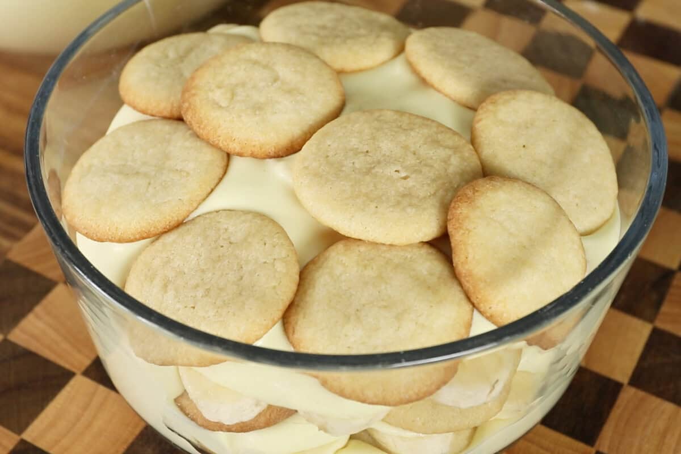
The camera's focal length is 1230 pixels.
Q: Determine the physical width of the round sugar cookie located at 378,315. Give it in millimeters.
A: Maybe 55 mm.
